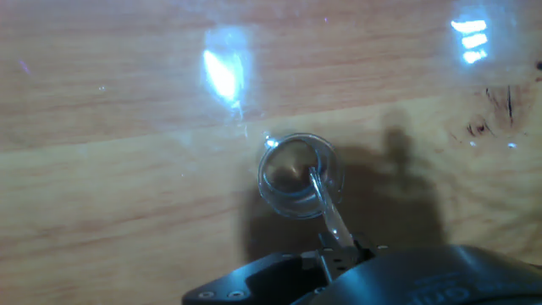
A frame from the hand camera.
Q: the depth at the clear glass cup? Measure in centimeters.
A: The z-distance from the camera to the clear glass cup is 40.1 centimetres.
